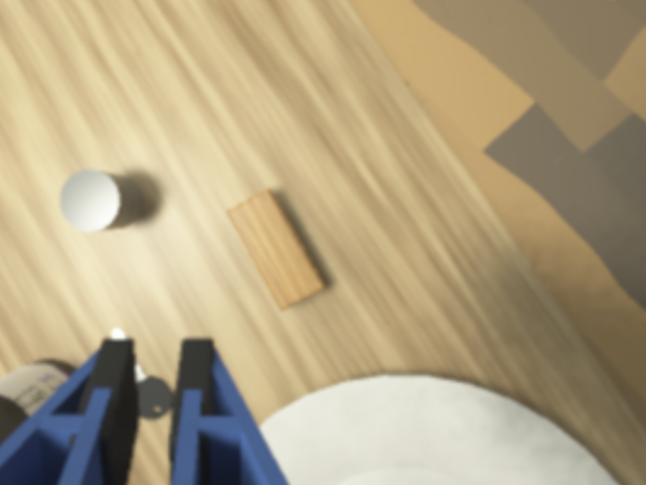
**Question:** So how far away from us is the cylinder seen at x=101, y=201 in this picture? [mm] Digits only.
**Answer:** 320

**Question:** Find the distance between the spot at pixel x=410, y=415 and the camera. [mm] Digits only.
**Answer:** 362

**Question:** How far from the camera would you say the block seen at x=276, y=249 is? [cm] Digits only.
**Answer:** 34.9

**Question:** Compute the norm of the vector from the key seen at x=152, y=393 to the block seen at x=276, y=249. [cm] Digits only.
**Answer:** 11.4

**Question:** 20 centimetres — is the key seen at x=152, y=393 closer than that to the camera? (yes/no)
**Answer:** no

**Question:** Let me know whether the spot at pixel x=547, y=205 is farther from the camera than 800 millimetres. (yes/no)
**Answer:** no

